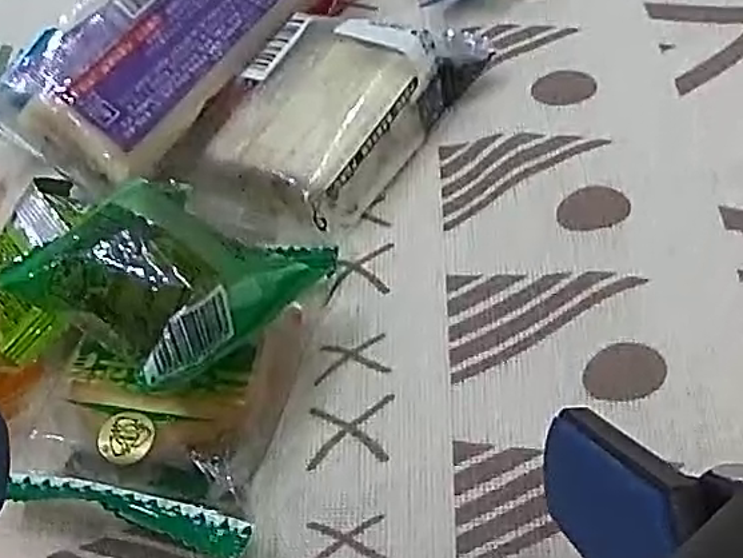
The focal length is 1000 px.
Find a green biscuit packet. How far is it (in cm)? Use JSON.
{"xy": [162, 289], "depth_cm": 20.1}
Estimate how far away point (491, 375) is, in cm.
21.2
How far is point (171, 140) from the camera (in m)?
0.27
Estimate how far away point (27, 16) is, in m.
0.38
